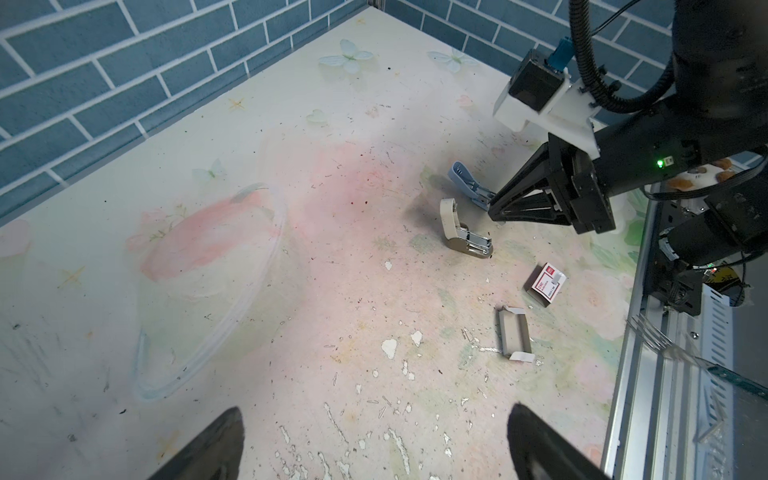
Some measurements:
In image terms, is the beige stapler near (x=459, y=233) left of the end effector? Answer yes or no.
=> no
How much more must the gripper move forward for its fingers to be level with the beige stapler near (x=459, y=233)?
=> 27.5 cm
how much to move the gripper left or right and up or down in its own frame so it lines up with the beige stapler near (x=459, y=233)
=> right 11.8 cm, down 4.2 cm
